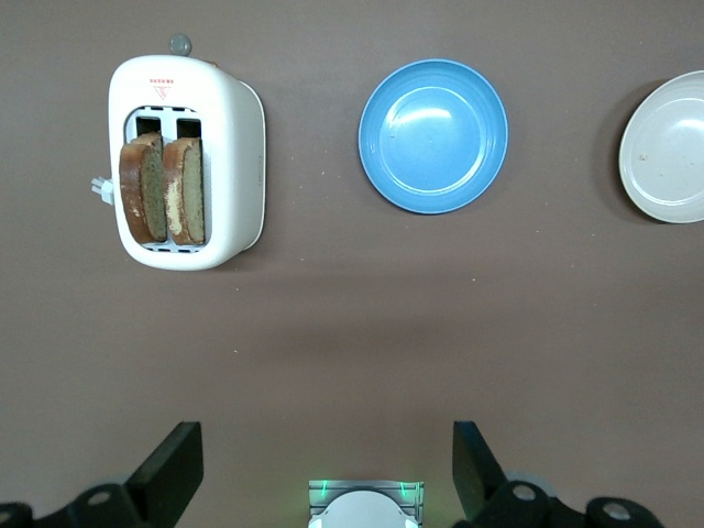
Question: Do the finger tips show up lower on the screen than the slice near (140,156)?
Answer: yes

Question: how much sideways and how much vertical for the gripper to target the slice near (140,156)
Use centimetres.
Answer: left by 19.1 cm, up by 14.6 cm

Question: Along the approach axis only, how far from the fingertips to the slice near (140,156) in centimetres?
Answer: 24.2 cm

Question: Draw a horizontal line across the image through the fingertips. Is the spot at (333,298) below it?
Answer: no

